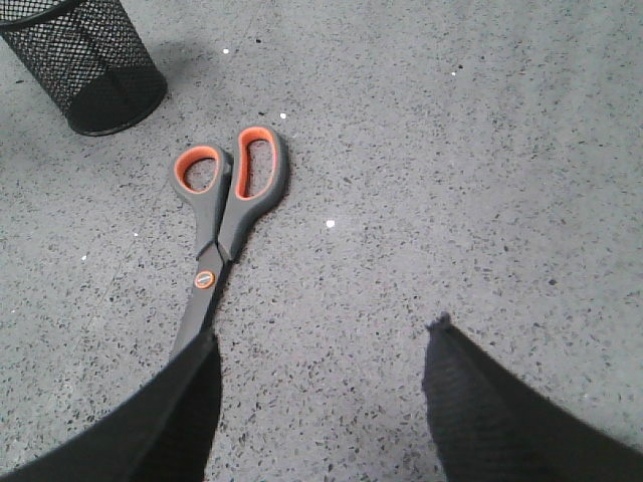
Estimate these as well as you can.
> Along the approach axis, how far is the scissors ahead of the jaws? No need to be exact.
About 7 inches.
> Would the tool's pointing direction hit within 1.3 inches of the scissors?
No.
